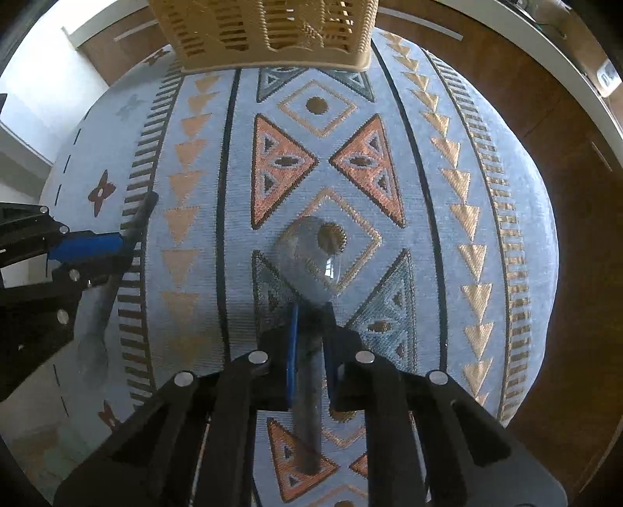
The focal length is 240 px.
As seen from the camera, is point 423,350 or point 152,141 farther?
point 152,141

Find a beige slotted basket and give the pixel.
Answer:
(272, 31)

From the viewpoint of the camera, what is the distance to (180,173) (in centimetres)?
14.7

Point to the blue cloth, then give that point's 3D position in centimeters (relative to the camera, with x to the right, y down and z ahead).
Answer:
(467, 194), at (11.3, -4.3, 14.3)

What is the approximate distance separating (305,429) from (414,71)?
304mm

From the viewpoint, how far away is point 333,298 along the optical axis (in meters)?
0.133

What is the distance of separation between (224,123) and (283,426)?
0.698 ft

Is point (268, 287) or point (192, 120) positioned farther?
point (192, 120)

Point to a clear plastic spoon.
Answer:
(311, 257)

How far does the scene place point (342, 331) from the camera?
0.099 meters

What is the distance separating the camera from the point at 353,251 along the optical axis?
13.7cm

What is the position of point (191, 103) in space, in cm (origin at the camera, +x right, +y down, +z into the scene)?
(-10.3, -13.0, 15.9)

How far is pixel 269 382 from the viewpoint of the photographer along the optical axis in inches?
2.84

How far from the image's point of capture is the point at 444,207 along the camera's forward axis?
0.141 m

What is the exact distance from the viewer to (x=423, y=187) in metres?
0.143

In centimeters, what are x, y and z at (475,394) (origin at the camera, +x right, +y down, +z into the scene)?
(11.8, 10.1, 11.9)

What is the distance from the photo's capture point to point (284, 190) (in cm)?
14.3

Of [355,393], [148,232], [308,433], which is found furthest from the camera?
[148,232]

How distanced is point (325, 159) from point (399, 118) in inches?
2.85

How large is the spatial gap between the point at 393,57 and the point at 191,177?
0.218 m
